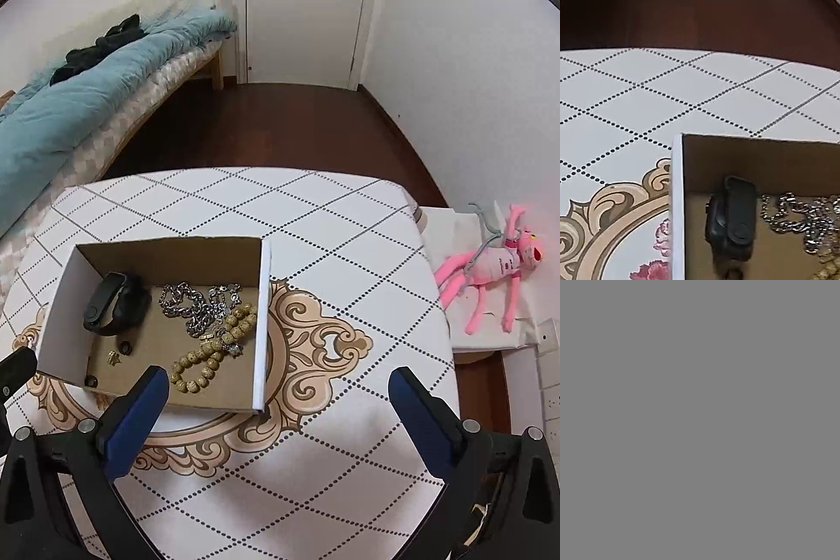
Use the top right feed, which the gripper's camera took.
- how far the table at column 583, row 116 from the spot at pixel column 583, row 195
Give it in metres.
- 0.087 metres
- Estimate the distance from the camera to the spot at pixel column 796, row 223. Give it in metres.
- 0.252 metres
- please estimate depth for the table at column 583, row 116
Give it in metres.
- 0.299 metres
